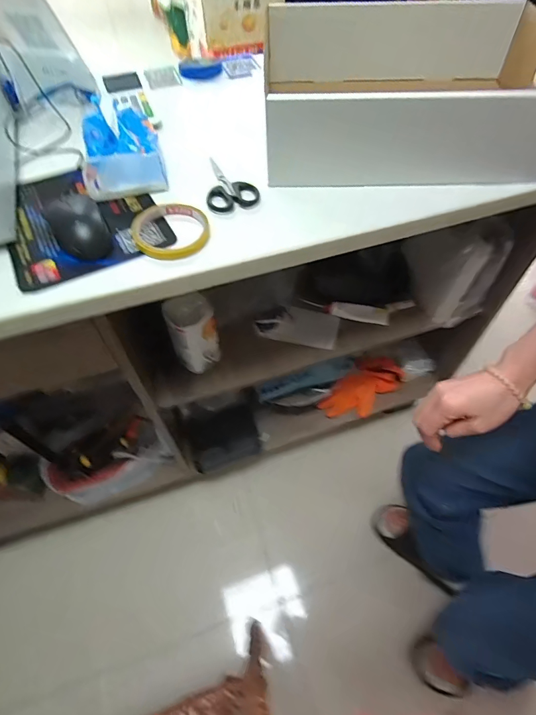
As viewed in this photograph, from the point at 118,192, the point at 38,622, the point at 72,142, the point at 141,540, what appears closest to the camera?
the point at 118,192

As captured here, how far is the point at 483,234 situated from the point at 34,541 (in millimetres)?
1222

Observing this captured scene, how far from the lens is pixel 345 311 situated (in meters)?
0.832

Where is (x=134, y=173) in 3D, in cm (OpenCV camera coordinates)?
(-16.4, -22.7, 48.7)

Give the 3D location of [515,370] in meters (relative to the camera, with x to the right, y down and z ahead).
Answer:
(0.254, 0.013, 0.405)

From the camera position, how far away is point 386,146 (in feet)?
1.563

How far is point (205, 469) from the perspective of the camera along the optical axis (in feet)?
3.214

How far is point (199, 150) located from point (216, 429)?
59.1cm

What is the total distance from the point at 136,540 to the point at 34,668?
33.4 centimetres

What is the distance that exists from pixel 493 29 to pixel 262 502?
1277mm

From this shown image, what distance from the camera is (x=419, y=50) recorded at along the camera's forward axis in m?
0.667

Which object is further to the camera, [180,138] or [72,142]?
[180,138]

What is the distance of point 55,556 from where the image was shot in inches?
40.75

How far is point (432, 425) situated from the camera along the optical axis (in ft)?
1.430

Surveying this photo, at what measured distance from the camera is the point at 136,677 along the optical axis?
3.061ft

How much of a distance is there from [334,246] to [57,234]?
316 mm

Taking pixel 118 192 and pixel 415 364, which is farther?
pixel 415 364

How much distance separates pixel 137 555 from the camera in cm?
112.8

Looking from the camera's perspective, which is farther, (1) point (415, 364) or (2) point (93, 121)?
(1) point (415, 364)

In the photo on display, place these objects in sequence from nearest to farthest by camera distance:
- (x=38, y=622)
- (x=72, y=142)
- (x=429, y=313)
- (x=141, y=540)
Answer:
(x=72, y=142) < (x=429, y=313) < (x=38, y=622) < (x=141, y=540)

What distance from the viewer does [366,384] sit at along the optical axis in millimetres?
1038

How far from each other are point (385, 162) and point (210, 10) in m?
1.705

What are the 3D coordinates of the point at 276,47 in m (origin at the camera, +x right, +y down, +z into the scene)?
(0.015, -0.509, 0.639)
